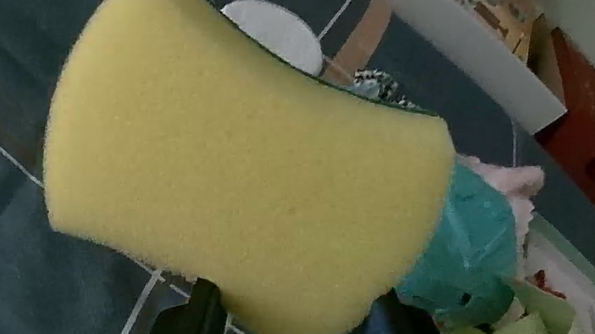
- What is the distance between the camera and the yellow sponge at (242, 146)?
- About 8.9 cm
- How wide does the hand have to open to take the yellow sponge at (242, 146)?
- About 5.5 cm
